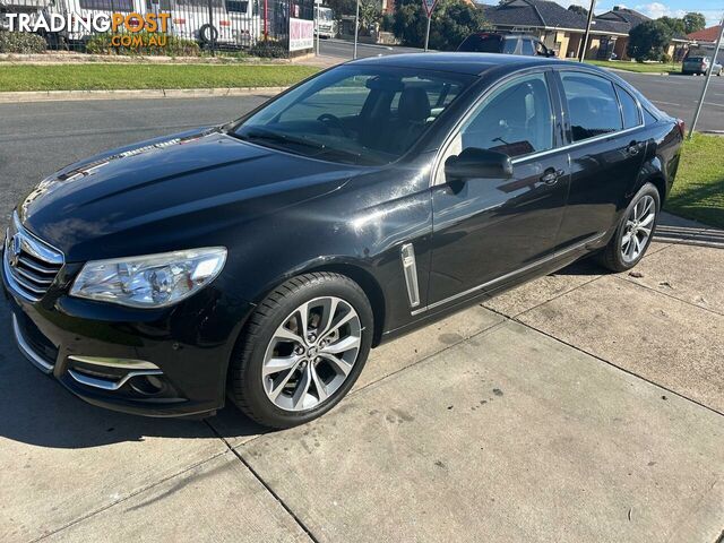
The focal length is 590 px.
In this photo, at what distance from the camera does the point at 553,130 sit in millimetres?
3703

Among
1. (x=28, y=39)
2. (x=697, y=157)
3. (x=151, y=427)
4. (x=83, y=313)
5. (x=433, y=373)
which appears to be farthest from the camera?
(x=28, y=39)

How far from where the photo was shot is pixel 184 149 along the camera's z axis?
336 cm

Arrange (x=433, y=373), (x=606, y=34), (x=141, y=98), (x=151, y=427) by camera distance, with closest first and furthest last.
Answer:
1. (x=151, y=427)
2. (x=433, y=373)
3. (x=141, y=98)
4. (x=606, y=34)

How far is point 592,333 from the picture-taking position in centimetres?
387

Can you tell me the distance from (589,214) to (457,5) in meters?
52.0

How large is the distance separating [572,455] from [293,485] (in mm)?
1308

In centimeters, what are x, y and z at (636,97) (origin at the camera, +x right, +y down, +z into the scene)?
(218, -138, 466)

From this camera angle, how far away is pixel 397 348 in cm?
353

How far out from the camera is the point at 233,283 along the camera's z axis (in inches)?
92.7

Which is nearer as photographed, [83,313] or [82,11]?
[83,313]

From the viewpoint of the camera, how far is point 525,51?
16047mm

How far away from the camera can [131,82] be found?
12.7 meters

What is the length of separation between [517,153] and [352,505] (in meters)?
2.20

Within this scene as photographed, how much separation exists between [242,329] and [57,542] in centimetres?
101

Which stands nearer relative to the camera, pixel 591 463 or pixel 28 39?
pixel 591 463

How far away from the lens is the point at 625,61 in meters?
61.7

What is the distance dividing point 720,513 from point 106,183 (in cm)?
313

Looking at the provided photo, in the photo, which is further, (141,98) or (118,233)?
(141,98)

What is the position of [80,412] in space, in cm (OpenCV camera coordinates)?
(-135, 67, 281)

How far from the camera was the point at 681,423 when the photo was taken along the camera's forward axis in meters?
3.03

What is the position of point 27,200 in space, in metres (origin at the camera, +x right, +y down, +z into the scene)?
(-1.68, -0.36, 2.95)

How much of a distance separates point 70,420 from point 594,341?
3.05 m
